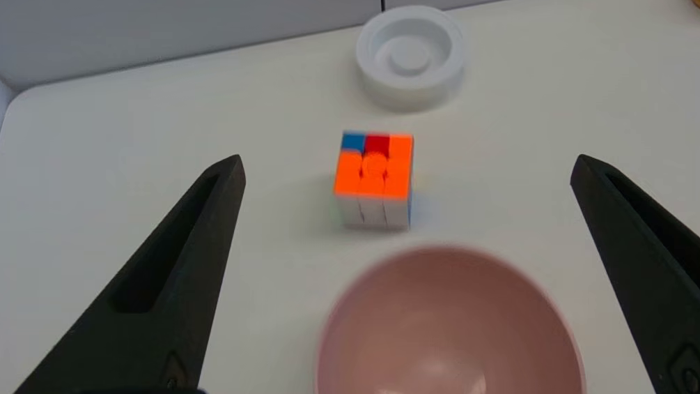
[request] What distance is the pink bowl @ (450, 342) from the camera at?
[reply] 313 mm
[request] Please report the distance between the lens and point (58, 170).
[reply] 442 mm
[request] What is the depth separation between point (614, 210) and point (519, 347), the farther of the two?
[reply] 188 mm
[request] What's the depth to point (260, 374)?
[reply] 330 mm
